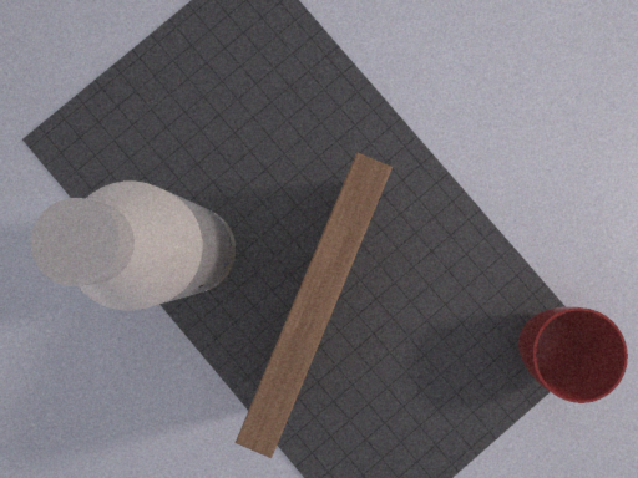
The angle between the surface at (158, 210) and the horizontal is 63°.
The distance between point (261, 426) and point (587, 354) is 8.2 in.
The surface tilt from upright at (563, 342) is 90°.
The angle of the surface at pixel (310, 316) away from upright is 90°.
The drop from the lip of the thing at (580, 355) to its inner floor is 1.5 in.
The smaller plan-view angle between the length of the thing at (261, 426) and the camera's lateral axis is 67°.
